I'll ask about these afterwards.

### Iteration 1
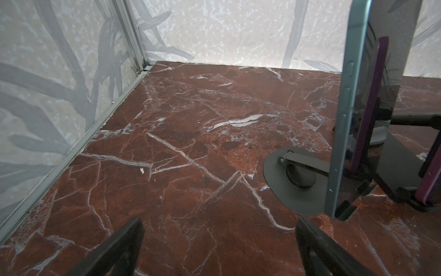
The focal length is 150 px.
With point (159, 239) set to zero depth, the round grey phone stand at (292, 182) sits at 0.034 metres.
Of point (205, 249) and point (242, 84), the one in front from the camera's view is point (205, 249).
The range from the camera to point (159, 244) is 0.148 metres.
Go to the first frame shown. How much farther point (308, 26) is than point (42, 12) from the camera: 0.118 metres.
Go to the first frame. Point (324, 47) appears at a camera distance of 0.366 metres.

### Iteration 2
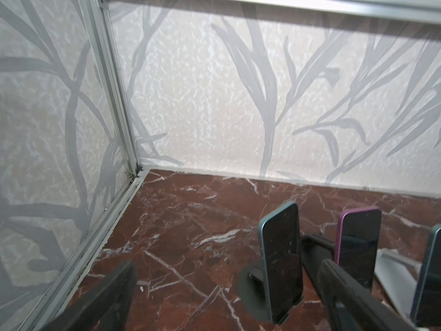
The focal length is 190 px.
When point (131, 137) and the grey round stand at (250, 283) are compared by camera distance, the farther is point (131, 137).
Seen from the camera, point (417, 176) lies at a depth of 0.530 metres.

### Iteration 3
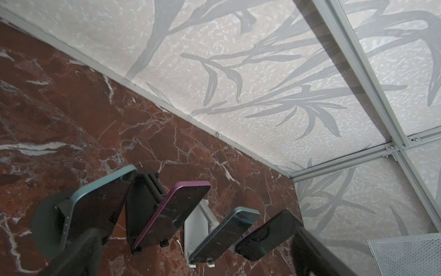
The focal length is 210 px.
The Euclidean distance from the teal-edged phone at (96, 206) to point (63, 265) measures 0.158 metres.

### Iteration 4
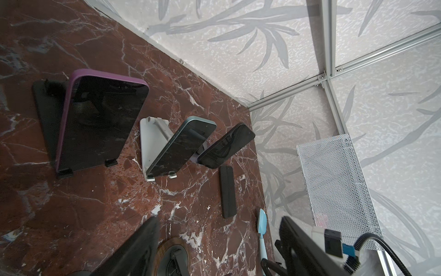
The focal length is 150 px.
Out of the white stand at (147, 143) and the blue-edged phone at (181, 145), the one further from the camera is the white stand.
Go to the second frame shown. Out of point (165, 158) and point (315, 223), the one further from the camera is point (165, 158).
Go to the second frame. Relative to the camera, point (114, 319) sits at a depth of 0.082 metres.
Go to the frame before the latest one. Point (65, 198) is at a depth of 0.294 metres.
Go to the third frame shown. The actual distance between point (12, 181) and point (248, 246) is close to 0.446 metres.
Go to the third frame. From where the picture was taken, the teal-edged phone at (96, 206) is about 0.205 metres away.
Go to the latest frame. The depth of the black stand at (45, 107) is 0.210 metres.
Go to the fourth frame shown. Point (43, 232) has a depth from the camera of 0.188 metres.
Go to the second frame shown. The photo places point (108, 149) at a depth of 0.476 metres.
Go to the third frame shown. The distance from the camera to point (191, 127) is 0.569 metres.
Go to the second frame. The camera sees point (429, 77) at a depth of 0.397 metres.
